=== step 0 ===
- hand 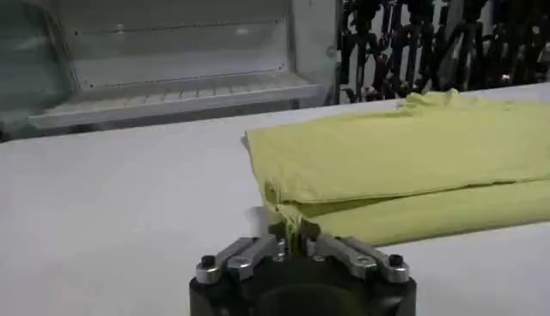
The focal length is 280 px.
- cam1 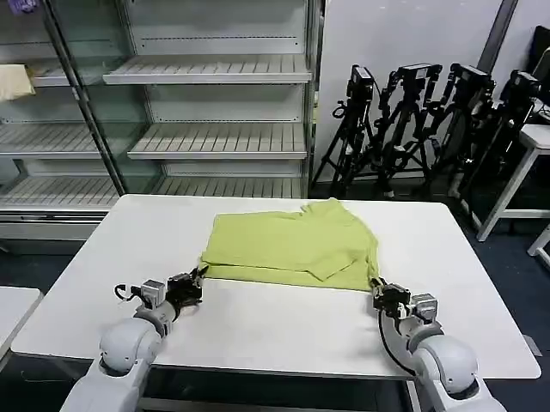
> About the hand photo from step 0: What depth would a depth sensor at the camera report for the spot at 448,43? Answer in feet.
4.4 feet
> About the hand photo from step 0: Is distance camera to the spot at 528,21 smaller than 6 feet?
yes
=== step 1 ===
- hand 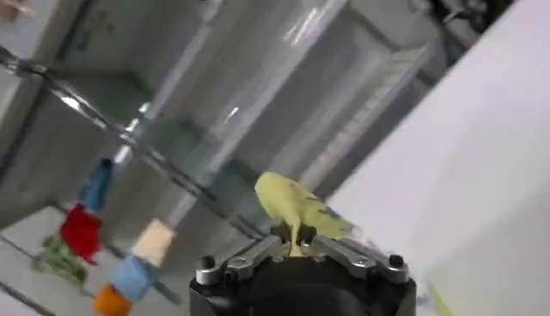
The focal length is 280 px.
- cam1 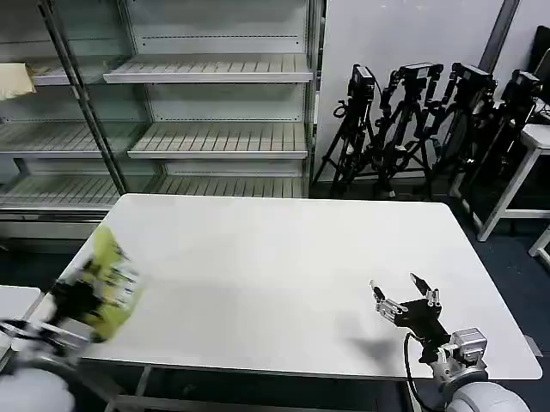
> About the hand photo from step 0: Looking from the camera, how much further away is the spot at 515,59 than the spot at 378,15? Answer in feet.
0.5 feet
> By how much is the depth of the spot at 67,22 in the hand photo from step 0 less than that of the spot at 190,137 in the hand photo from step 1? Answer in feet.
1.6 feet
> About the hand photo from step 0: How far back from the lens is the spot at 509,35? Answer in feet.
4.0 feet
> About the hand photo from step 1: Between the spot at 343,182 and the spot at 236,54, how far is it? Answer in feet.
2.8 feet
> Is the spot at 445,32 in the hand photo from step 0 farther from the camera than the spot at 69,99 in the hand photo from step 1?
yes
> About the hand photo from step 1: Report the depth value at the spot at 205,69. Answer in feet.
4.5 feet
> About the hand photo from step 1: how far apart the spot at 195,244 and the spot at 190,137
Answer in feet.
2.0 feet
